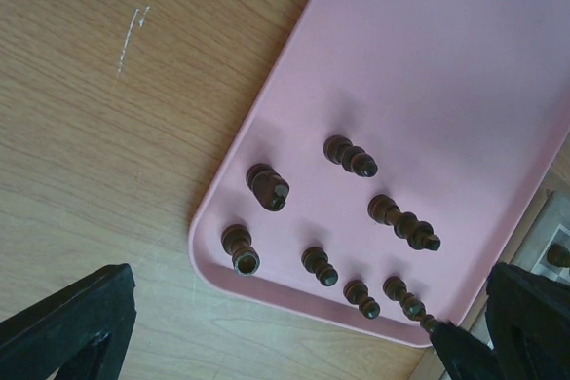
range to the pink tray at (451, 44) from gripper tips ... 20.0 cm
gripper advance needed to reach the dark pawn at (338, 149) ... 12.4 cm
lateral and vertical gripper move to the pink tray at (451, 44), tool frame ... 8.9 cm to the right / 3.2 cm up
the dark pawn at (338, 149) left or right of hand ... right
